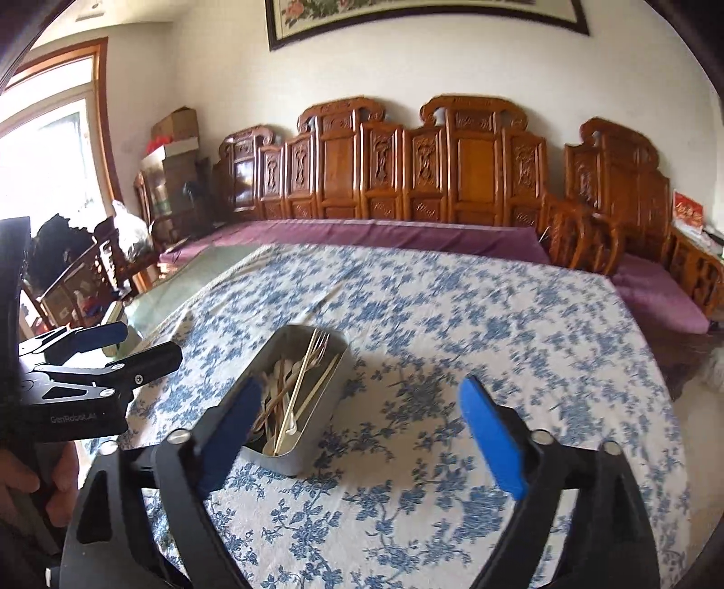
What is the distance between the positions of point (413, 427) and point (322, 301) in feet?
1.08

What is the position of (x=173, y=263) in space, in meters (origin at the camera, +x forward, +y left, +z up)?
(1.343, 1.088, 0.249)

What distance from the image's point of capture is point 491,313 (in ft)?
1.57

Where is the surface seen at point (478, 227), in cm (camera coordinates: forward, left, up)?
(115.1, -53.5, 35.6)

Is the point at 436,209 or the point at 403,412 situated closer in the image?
the point at 403,412

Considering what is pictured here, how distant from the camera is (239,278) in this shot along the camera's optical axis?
0.71 metres

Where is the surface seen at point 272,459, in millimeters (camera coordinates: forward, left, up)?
(241, 89, -155)

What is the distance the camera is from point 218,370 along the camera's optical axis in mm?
424

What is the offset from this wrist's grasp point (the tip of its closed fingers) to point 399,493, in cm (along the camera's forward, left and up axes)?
(11.5, -4.0, -16.1)

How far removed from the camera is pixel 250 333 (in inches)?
19.75

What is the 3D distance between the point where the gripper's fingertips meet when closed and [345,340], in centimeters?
26.8

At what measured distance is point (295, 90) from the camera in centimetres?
125.2

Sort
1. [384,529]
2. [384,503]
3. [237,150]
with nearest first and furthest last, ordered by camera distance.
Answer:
[384,529]
[384,503]
[237,150]

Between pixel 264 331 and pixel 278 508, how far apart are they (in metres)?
0.33

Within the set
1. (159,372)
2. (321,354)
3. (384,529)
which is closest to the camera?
(159,372)

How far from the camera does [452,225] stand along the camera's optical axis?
1.21 m

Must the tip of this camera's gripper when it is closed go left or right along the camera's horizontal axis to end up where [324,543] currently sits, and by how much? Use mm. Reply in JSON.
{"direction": "left", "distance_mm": 37}

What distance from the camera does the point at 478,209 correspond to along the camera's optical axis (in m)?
1.16

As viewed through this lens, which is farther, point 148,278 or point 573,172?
point 148,278

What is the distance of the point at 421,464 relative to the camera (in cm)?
27.0

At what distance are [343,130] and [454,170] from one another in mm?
614

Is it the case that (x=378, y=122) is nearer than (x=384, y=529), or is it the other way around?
(x=384, y=529)

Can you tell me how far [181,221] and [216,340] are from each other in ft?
5.03

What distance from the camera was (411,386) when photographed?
0.37 metres

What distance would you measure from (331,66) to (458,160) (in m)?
0.89

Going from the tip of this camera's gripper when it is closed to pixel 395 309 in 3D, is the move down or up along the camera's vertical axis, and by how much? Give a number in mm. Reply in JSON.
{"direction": "up", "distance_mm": 29}

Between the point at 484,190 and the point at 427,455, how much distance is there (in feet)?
3.94
